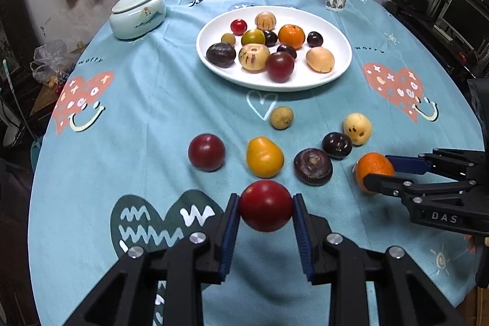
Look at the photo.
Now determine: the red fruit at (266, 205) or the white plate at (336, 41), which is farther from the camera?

The white plate

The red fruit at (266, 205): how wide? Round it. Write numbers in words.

Three centimetres

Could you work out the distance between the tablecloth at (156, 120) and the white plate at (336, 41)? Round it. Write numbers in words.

Thirty-two centimetres

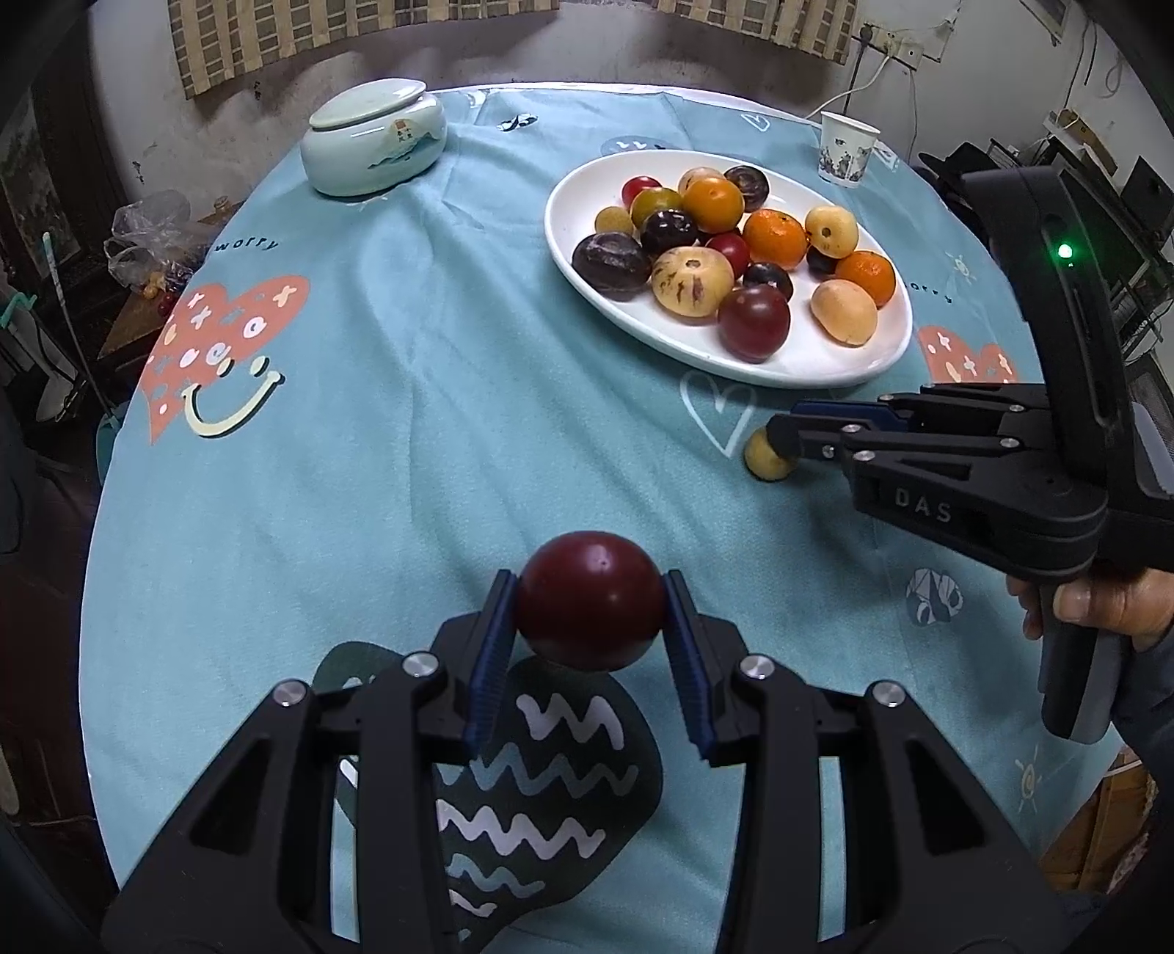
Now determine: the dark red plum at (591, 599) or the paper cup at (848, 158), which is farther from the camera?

The paper cup

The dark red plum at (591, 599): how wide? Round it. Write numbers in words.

Four centimetres

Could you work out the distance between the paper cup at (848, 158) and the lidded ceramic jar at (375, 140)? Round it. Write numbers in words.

Forty-seven centimetres

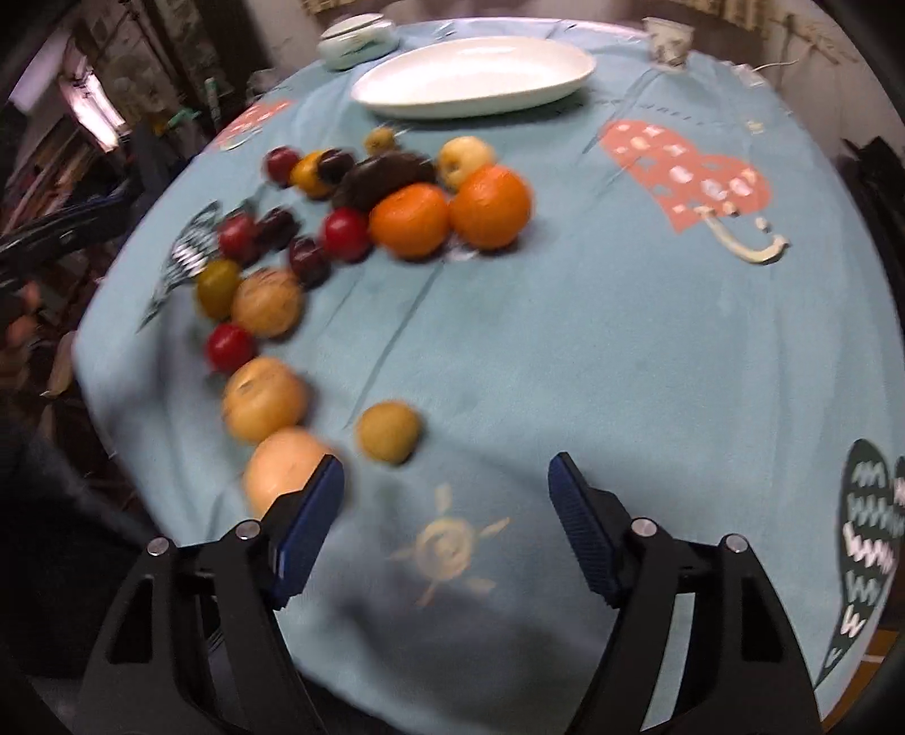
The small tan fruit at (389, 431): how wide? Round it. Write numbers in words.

Three centimetres

